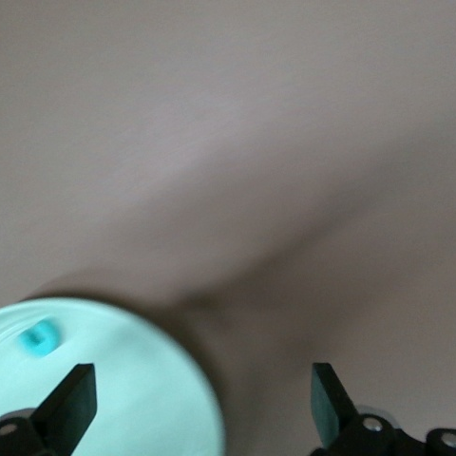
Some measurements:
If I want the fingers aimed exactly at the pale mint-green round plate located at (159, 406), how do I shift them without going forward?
0.037 m left, then 0.063 m down

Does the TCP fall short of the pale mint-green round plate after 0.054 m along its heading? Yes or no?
yes

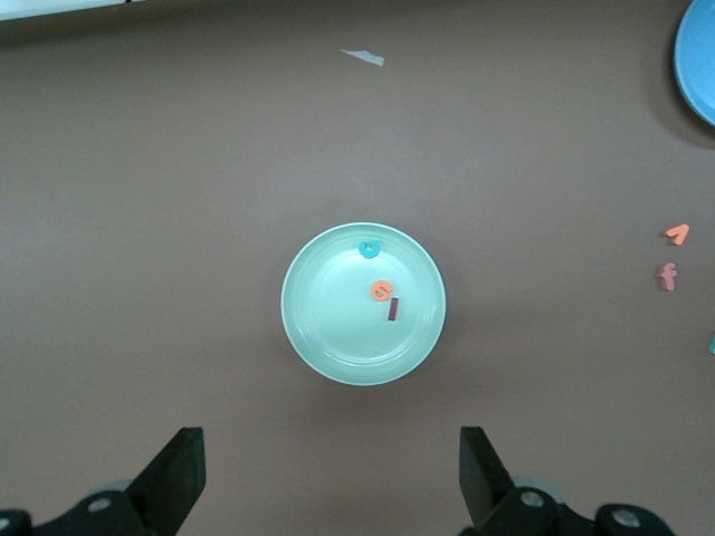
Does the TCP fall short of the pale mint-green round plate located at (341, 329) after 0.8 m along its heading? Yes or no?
no

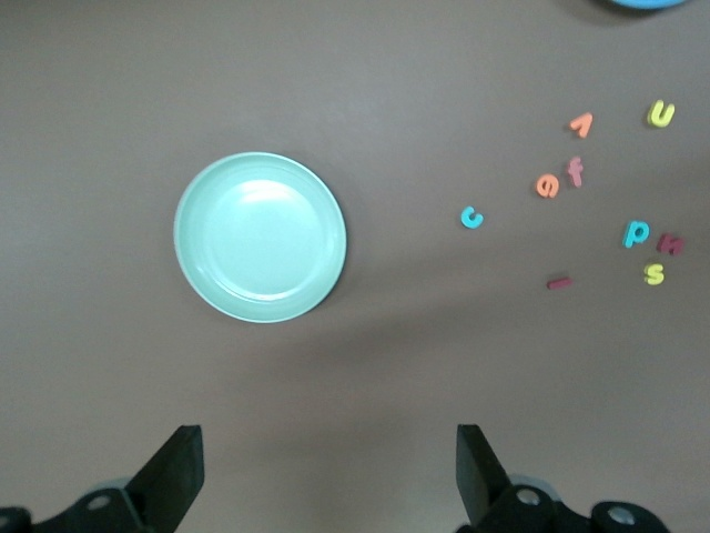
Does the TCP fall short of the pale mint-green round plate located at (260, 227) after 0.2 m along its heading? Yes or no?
yes

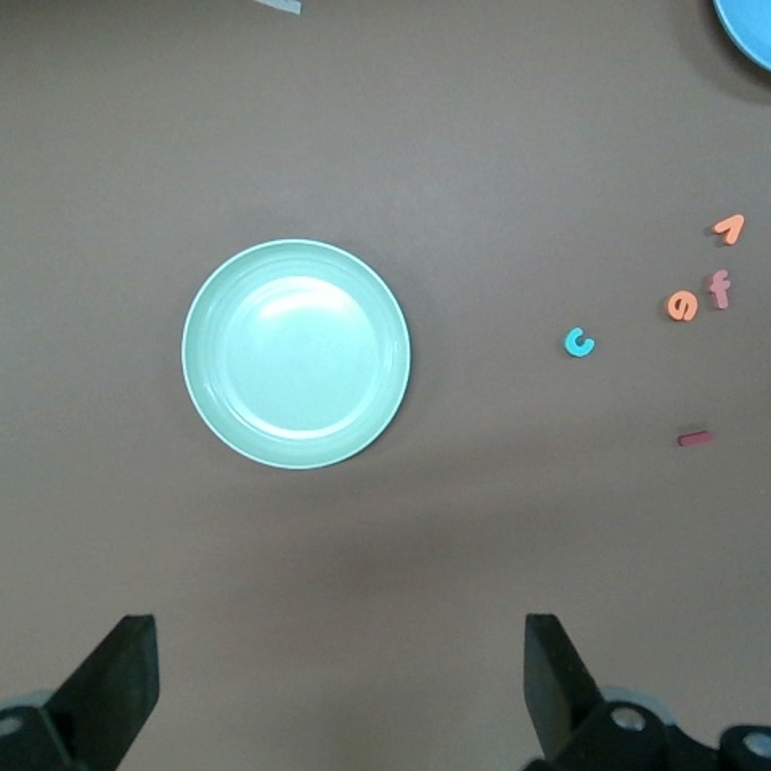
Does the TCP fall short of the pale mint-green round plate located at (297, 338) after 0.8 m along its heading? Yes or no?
no

